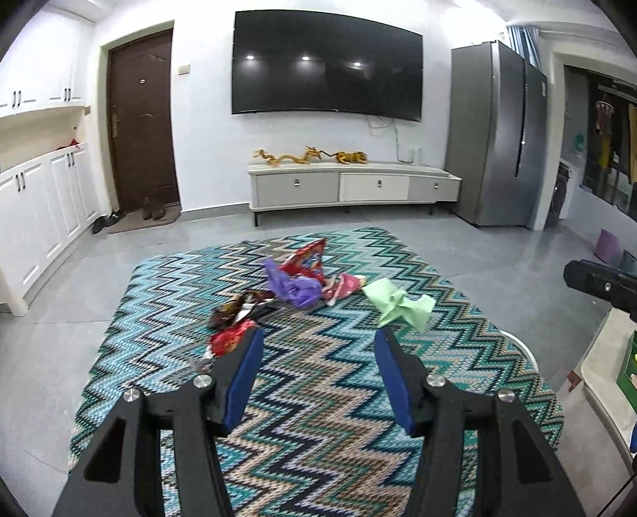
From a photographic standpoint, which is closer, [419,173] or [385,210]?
[419,173]

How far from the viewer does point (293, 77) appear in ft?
4.89

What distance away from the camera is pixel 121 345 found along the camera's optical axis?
0.27 m

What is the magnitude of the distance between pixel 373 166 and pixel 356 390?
1829mm

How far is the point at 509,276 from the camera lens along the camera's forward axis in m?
1.28

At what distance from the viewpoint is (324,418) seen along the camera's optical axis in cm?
21.5

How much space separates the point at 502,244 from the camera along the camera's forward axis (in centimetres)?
168.2

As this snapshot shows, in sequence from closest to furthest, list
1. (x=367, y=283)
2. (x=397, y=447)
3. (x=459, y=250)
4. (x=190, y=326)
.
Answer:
(x=397, y=447)
(x=190, y=326)
(x=367, y=283)
(x=459, y=250)

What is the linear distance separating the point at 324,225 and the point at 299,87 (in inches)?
42.10

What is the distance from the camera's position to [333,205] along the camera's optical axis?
1.85m

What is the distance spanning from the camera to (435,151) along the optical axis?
6.856 feet

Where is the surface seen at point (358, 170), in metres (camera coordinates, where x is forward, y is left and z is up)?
(1.753, -0.289, 0.643)

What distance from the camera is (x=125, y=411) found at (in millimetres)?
52

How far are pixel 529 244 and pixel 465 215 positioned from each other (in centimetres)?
71.4

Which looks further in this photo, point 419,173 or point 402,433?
point 419,173

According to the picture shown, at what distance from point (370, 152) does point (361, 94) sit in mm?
505

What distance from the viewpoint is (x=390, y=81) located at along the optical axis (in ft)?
5.33

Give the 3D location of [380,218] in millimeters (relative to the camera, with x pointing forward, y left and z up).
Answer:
(1958, -493, 323)

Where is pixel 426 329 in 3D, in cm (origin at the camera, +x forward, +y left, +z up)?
(32.3, -15.2, -9.9)

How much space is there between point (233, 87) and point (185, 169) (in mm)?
729

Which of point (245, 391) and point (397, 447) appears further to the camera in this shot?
point (397, 447)

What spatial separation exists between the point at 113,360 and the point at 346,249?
46.9 cm

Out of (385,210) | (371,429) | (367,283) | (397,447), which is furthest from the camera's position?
(385,210)
